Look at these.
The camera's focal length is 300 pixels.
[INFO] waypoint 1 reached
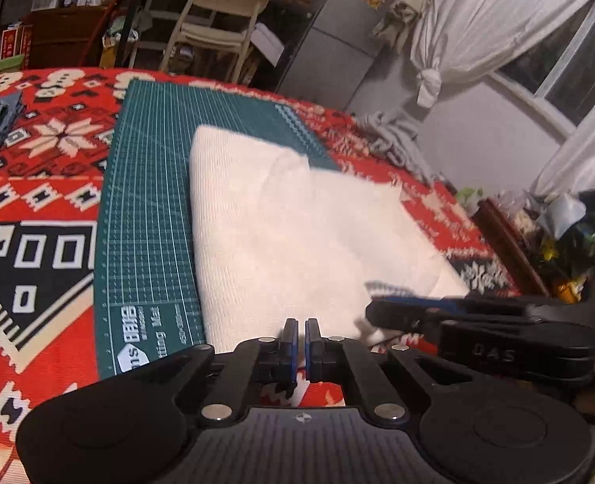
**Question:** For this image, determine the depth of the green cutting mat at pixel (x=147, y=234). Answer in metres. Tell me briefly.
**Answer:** Somewhere near 0.200 m.

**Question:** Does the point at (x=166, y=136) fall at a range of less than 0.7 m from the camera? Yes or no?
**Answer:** Yes

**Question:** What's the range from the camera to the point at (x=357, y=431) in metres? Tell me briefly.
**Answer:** Estimated at 0.051 m.

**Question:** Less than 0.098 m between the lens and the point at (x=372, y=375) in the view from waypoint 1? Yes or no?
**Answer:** Yes

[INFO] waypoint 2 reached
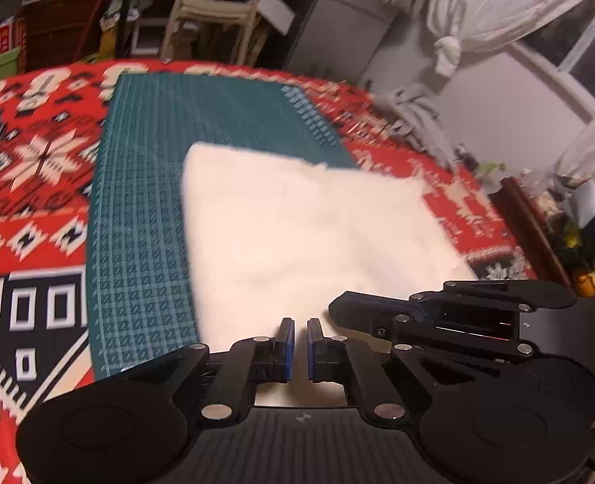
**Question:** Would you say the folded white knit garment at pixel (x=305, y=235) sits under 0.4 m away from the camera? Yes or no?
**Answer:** Yes

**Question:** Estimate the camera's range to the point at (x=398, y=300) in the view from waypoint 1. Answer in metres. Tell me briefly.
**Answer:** The camera is 0.186 m from the point at (x=398, y=300) in the view from waypoint 1.

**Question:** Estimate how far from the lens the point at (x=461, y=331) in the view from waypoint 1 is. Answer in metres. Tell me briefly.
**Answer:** That's 0.124 m.

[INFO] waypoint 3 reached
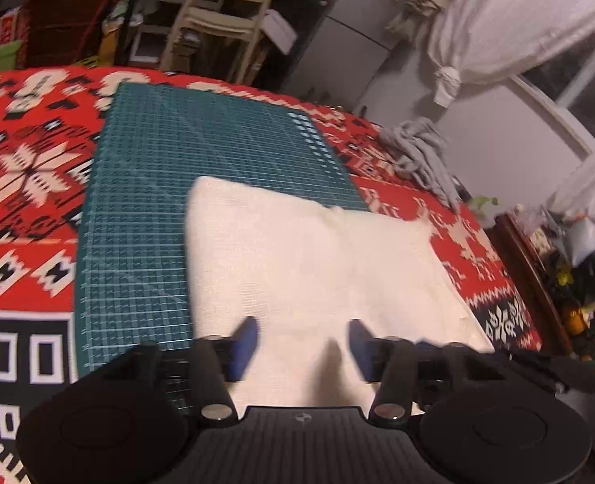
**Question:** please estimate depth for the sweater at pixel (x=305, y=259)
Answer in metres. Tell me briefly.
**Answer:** The depth is 0.207 m.

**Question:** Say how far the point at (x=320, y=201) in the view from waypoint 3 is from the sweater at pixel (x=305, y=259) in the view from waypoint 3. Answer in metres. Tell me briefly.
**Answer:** That's roughly 0.121 m.

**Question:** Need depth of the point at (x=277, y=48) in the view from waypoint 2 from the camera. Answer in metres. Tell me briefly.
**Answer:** Somewhere near 1.462 m.

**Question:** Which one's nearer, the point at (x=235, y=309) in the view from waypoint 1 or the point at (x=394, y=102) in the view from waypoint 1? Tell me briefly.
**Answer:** Should be the point at (x=235, y=309) in the view from waypoint 1.

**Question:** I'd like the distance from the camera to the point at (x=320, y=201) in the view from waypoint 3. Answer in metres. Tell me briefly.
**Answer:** Roughly 0.312 m from the viewpoint.

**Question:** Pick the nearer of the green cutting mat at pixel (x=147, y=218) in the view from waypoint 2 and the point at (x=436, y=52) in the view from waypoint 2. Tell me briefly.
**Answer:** The green cutting mat at pixel (x=147, y=218) in the view from waypoint 2 is nearer.

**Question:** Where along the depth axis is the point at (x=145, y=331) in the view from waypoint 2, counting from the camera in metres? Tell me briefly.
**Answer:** 0.162 m from the camera.

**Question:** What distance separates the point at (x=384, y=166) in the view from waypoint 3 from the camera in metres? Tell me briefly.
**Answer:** Looks like 0.462 m.

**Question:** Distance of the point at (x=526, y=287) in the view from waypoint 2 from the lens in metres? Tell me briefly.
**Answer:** The depth is 0.128 m.

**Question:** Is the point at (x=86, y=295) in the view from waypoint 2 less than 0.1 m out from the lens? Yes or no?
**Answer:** No

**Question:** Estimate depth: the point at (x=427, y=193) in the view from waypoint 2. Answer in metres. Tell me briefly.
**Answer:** Close to 0.397 m.

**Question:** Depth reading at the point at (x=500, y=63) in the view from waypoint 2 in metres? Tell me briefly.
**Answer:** Close to 0.934 m.

